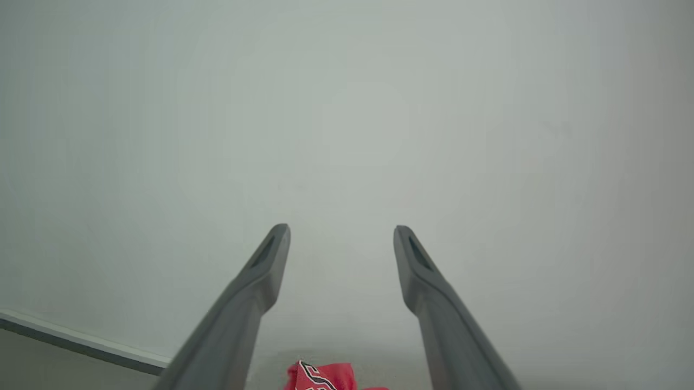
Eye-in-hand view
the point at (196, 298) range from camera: 23.9 inches
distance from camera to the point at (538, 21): 15.3 inches
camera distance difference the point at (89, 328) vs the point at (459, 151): 8.4 inches
